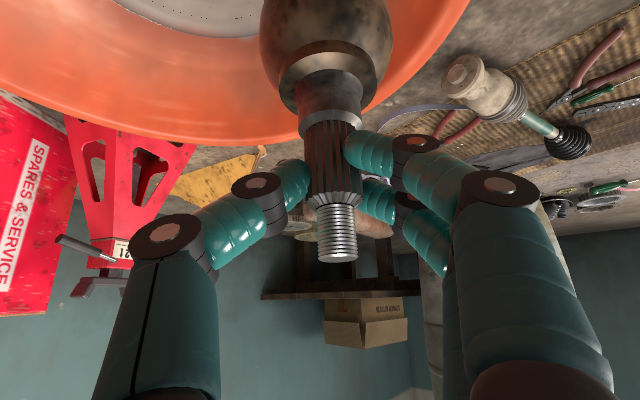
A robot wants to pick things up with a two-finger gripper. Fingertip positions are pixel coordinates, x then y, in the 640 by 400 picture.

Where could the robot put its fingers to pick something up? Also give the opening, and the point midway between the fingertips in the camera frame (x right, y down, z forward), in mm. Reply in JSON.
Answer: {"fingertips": [[460, 105], [514, 72]], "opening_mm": 87, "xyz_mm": [257, -171, 455]}

